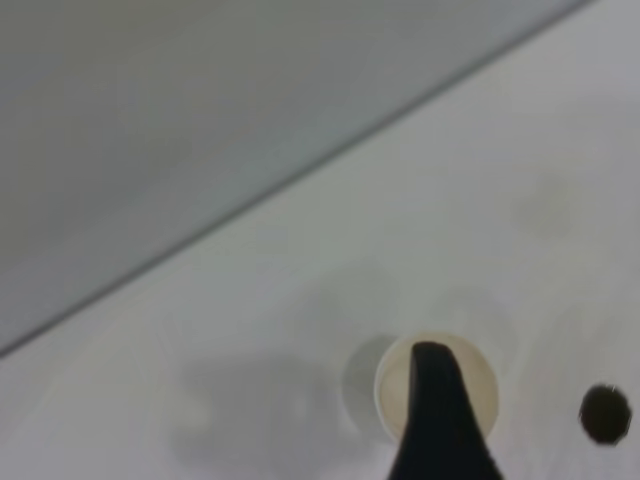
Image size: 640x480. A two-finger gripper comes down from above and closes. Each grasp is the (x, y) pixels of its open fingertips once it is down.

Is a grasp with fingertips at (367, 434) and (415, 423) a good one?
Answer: Yes

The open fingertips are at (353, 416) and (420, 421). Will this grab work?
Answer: Yes

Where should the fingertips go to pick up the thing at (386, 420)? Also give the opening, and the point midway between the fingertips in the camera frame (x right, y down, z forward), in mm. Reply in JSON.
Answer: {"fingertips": [[373, 351], [395, 453]], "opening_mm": 86, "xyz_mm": [49, 133, 529]}

